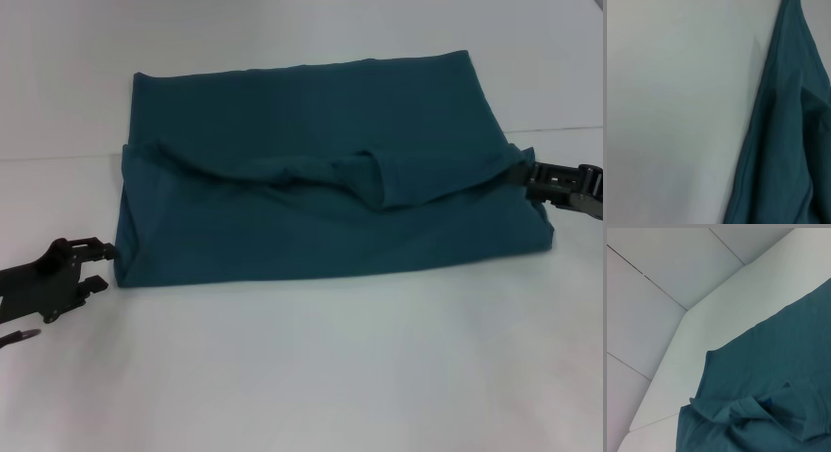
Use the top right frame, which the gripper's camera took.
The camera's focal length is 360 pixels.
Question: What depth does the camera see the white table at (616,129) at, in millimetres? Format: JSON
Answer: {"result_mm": 162}

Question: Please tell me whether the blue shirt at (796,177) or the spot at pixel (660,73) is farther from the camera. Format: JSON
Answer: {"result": "blue shirt at (796,177)"}

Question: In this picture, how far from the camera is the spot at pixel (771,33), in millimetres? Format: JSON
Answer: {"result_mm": 382}

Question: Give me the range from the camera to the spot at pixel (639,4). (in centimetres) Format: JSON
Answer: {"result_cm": 19.4}

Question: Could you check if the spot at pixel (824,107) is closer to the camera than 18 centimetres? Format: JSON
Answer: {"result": false}

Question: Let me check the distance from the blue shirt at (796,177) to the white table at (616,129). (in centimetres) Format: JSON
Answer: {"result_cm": 17.1}

